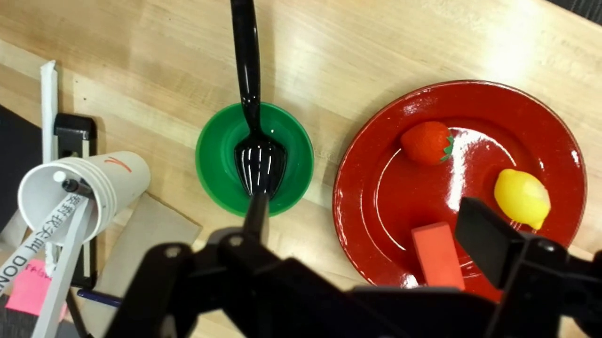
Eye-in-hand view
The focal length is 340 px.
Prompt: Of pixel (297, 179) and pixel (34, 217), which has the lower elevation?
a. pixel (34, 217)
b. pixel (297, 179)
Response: b

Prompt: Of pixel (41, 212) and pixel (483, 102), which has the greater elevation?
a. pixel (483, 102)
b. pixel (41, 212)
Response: b

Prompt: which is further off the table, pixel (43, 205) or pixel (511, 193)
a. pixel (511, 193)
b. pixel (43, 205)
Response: b

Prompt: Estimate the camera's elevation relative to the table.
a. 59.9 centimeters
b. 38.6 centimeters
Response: b

